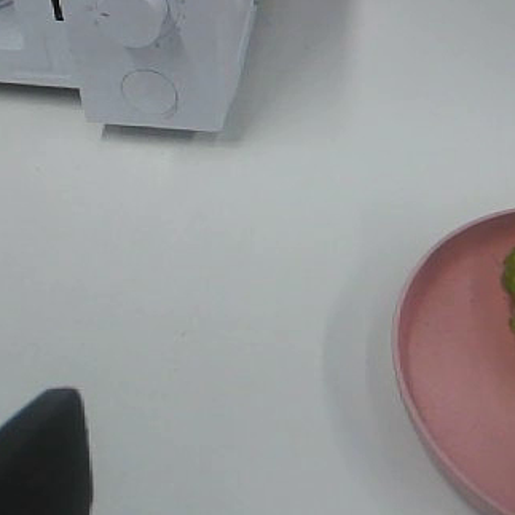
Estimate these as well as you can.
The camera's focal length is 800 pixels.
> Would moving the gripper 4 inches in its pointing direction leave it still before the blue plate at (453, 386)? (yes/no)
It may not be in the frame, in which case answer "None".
None
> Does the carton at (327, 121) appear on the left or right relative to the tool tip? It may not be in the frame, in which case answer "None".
None
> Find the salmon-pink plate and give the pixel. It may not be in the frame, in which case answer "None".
(469, 365)
